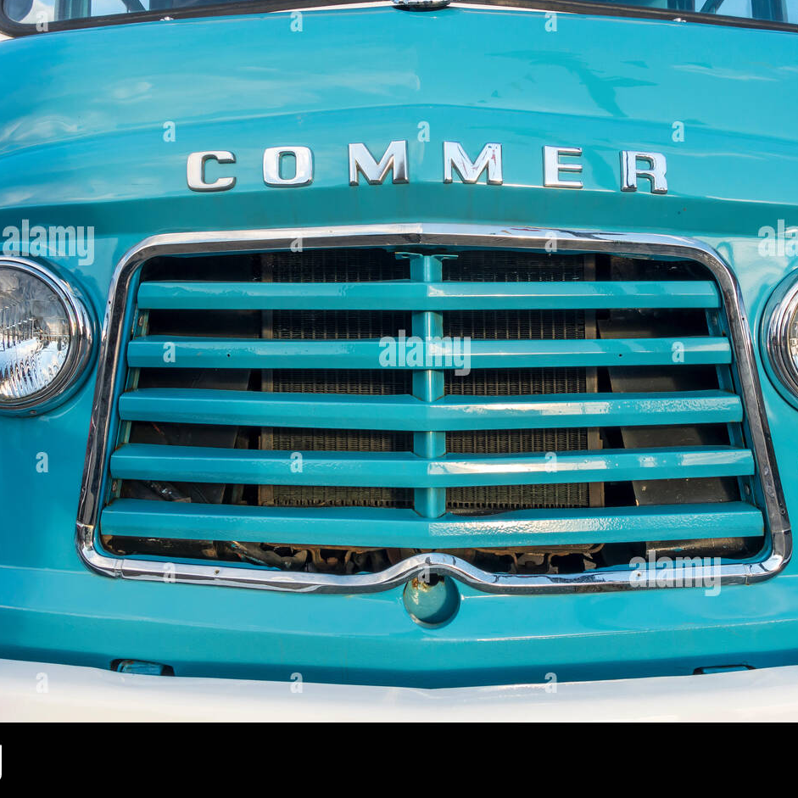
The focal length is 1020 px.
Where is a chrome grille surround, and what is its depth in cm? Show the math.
Position in the image: (424, 560)
Edge pixels: (93, 405), (760, 411)
Span in the image = √((760 − 93)² + (411 − 405)²) = 667 px
Real span ≈ 77.2 cm
Depth = focal length × real span / span in the image = 1020 × 77.2 / 667 = 118.1 cm
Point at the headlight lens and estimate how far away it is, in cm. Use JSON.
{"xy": [9, 334], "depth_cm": 116.4}
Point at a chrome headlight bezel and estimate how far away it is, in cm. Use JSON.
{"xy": [784, 359], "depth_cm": 117.5}
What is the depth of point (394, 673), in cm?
113.7
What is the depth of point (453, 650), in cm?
113.3
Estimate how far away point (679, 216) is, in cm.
118.5
